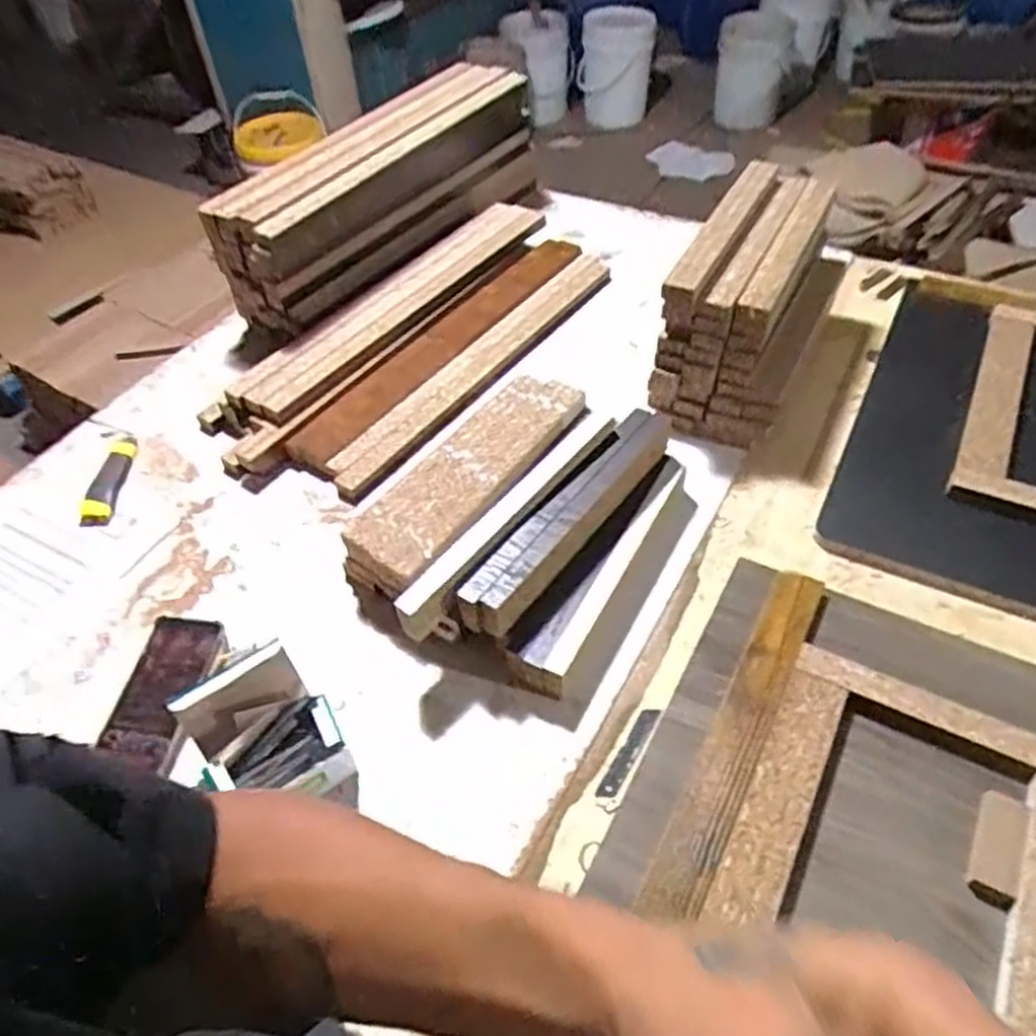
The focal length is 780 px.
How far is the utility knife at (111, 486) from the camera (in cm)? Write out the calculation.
Edge pixels: (131, 435), (85, 527)
True size across the line of sight: about 12.4 cm
Apparent size = sqrt((131 - 85)^2 + (527 - 435)^2) = 103 px
Distance from the camera = focal length * true size / apparent size = 780 * 12.4 / 103 = 93.9 cm
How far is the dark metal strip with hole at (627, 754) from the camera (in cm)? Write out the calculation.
Edge pixels: (654, 709), (602, 798)
True size across the line of sight: about 9.4 cm
Apparent size = sqrt((654 - 602)^2 + (798 - 709)^2) = 103 px
Distance from the camera = focal length * true size / apparent size = 780 * 9.4 / 103 = 71.2 cm
